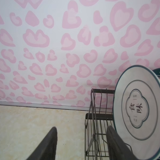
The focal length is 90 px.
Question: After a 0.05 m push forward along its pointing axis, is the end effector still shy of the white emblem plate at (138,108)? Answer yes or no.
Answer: Yes

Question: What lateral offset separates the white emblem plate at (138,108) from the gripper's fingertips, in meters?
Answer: 0.141 m right

